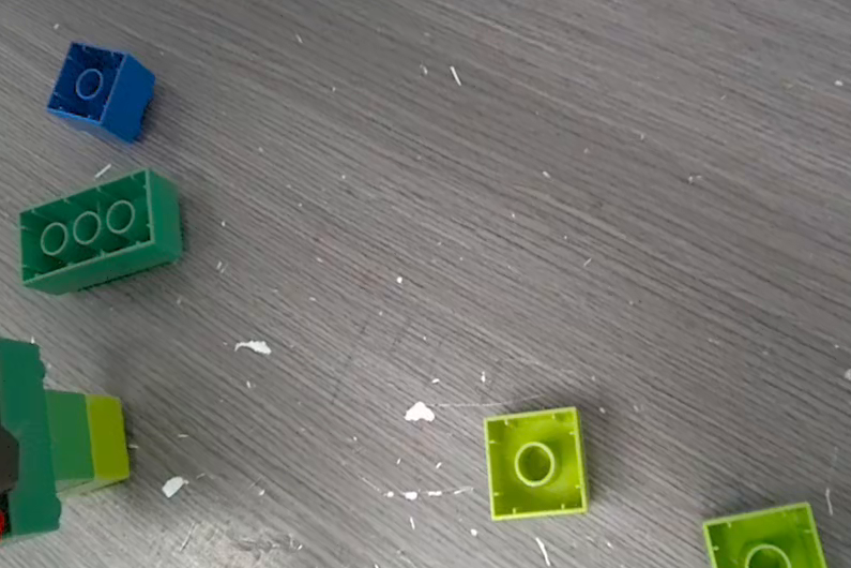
Q: For a two-finger grasp, how wide is the blue brick @ [99, 91]?
A: 4.1 centimeters
Q: Of the two, the blue brick @ [99, 91] and the part-built carrot, which one is farther back?
A: the blue brick
Q: Quick one: is the dark green oblong brick @ [99, 230] under 1.7 centimeters wide? (Y/N)
A: N
